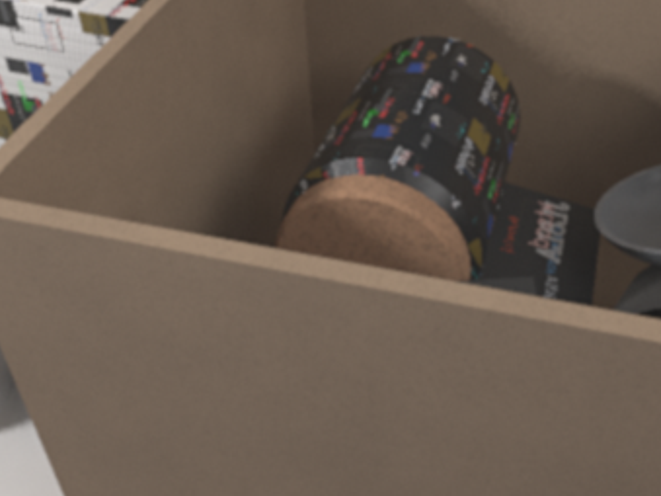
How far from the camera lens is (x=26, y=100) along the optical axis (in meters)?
0.532

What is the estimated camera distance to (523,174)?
0.556m

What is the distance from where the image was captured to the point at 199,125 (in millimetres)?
415

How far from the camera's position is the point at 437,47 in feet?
1.400

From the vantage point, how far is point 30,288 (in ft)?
0.932

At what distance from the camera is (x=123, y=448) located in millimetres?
334

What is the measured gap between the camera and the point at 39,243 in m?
0.267

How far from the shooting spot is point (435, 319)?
23.6cm

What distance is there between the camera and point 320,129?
0.583 m
